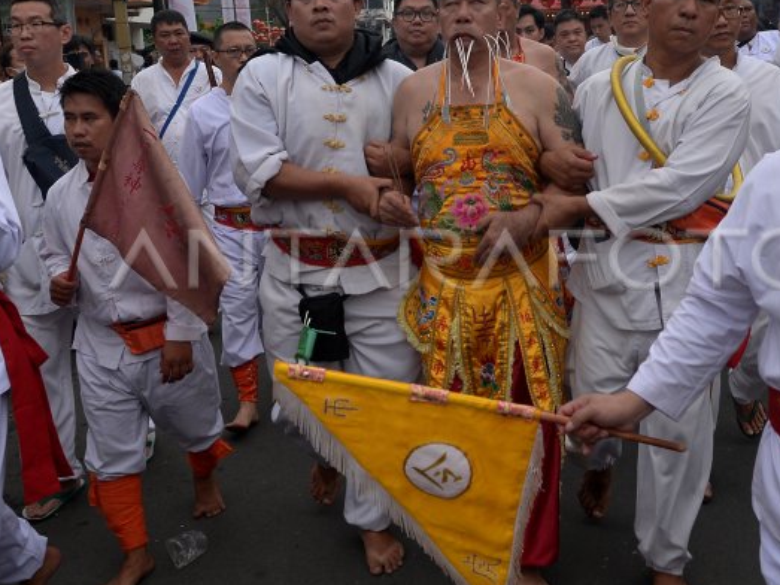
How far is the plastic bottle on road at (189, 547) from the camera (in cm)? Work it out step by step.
Edge pixels: (168, 556), (207, 537)
Physical size ≈ 17.0 cm
Size in the image = √((207 − 168)² + (556 − 537)²) = 43 px
Focal length ≈ 870 px
Depth = focal length × physical size ÷ size in the image = 870 × 17.0 ÷ 43 = 344.0 cm
